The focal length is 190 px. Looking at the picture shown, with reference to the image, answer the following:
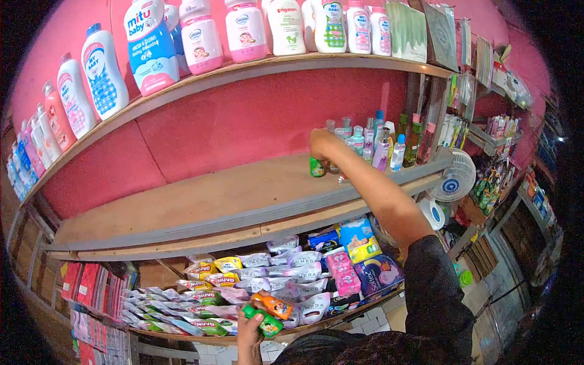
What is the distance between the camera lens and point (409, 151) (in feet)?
1.72

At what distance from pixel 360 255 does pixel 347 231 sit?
112 mm

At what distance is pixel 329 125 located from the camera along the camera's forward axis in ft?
1.78

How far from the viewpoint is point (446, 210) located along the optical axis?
1060mm

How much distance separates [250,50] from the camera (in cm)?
24.5

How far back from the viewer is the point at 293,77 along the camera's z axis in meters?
0.53

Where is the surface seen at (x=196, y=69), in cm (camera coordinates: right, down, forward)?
(-14.8, -19.0, 24.7)

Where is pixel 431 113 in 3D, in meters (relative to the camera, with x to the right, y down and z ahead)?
(0.561, -0.262, 0.512)

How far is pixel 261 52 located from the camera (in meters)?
0.26

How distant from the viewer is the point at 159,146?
52.8 centimetres

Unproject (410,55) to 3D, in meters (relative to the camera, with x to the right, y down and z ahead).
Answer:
(0.310, -0.310, 0.298)

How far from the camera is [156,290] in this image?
574 millimetres

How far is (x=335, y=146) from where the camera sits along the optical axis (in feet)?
1.18
